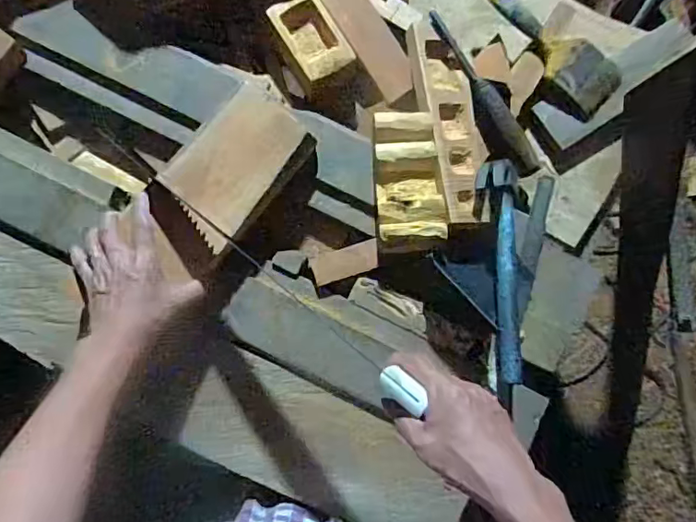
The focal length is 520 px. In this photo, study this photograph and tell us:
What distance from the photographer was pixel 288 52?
607 millimetres

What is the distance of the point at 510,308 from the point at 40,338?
510 millimetres

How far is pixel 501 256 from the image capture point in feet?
1.825

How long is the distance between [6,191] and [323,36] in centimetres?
40.4

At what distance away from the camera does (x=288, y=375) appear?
22.90 inches

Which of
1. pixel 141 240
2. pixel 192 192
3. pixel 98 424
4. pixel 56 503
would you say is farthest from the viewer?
pixel 192 192

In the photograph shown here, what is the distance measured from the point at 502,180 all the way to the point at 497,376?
0.209 metres

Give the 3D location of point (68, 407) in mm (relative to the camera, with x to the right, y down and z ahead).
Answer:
(-206, 108, 389)

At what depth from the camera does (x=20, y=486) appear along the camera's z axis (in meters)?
0.328

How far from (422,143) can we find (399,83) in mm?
115

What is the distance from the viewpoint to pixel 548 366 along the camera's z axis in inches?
22.84

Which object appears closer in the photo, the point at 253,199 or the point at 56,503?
the point at 56,503

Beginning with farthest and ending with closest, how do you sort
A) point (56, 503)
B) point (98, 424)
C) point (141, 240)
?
1. point (141, 240)
2. point (98, 424)
3. point (56, 503)

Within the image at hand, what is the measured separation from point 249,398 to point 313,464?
0.101 m

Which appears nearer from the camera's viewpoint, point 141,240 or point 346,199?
point 141,240

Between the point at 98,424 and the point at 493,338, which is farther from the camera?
the point at 493,338

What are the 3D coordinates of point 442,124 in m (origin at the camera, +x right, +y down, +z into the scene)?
(0.109, -0.157, 0.585)

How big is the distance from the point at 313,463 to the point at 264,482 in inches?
2.23

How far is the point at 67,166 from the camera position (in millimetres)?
599

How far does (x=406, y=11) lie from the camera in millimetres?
637

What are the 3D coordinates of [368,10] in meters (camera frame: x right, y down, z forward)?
(0.025, -0.305, 0.620)

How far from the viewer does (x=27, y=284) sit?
22.87 inches

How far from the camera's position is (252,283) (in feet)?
1.881
